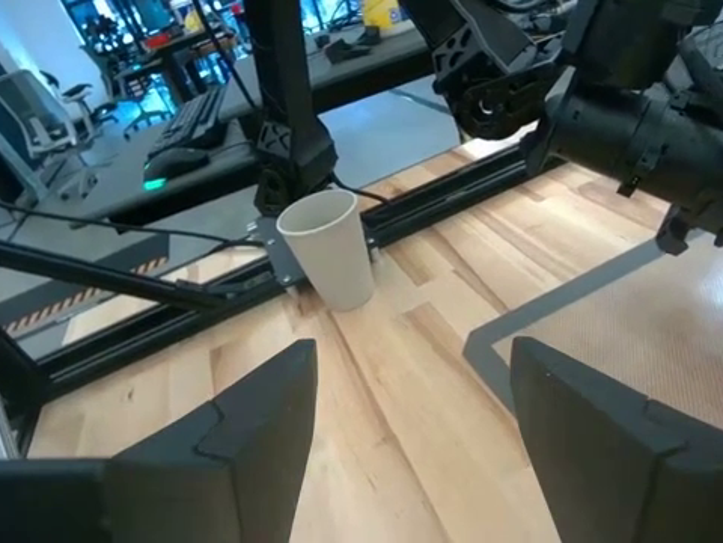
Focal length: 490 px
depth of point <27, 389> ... 529mm
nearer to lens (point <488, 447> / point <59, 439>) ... Point <488, 447>
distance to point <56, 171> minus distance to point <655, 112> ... 3775mm
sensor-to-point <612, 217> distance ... 512mm
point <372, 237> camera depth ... 587mm
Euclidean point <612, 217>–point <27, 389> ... 653mm
